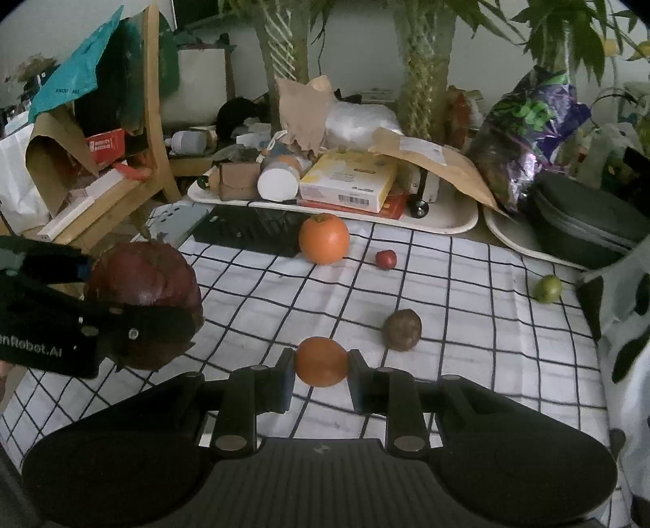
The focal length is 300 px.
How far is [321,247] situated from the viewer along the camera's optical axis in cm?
29.0

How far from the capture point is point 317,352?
5.38 inches

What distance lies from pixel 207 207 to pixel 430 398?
40.7 cm

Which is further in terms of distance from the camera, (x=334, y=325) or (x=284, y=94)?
(x=284, y=94)

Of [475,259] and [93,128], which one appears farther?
[93,128]

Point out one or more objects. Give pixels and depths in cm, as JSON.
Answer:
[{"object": "green fruit", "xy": [547, 288], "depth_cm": 24.2}, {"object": "brown round fruit", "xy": [402, 330], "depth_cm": 22.9}, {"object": "small red fruit", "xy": [385, 259], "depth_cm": 29.5}, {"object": "small orange fruit", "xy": [321, 362], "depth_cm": 13.4}]

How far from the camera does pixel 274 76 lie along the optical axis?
0.419 meters

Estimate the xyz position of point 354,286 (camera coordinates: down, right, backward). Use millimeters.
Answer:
(4, 31, -289)

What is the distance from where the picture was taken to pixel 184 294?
0.483 feet

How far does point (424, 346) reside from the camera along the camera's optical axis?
9.33 inches

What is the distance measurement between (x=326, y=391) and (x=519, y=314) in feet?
0.640

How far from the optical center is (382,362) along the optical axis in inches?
9.08

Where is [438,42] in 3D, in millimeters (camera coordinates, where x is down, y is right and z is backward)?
(-322, 157, -291)

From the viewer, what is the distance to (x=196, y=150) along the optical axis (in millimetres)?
787

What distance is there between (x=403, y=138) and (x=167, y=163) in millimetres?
682

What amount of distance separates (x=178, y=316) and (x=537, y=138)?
1.327ft

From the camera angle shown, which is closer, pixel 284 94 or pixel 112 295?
pixel 112 295

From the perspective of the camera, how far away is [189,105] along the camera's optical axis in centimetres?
74.9
